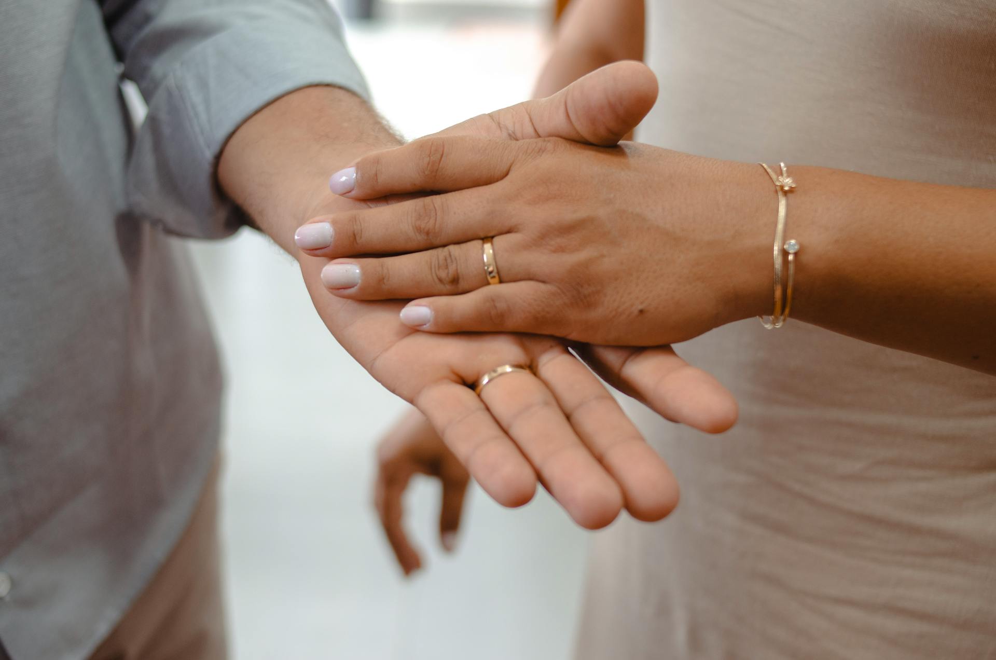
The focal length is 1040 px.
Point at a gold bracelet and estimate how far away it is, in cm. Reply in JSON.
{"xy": [780, 246], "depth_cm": 36.9}
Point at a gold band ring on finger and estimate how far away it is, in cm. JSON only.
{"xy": [497, 374], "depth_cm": 38.0}
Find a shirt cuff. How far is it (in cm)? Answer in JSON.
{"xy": [221, 112], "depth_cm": 44.2}
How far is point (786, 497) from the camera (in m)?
0.466
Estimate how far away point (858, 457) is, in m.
0.442
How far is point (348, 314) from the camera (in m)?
0.410
